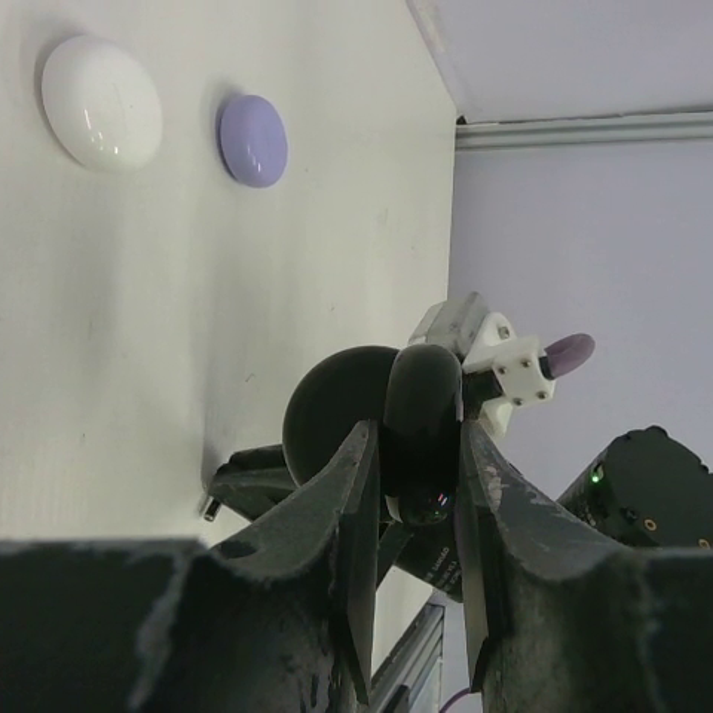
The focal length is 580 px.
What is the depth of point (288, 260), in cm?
39.0
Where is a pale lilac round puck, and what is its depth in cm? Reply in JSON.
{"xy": [251, 132], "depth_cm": 30.9}
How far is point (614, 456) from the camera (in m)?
0.223
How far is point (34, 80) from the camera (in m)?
0.205
